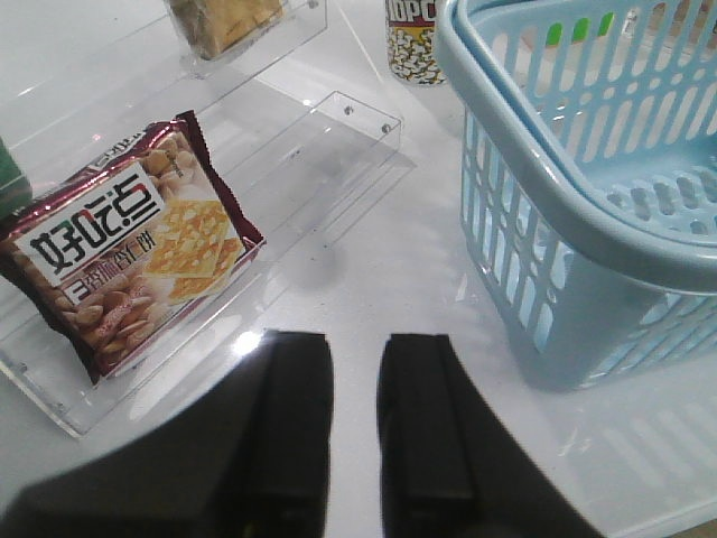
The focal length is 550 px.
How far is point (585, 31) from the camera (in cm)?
36.6
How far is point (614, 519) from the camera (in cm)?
30.9
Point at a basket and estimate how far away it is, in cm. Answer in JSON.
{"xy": [588, 206], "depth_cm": 21.2}
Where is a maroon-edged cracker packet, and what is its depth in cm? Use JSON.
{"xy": [146, 234], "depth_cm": 34.1}
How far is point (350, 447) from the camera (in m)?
0.339
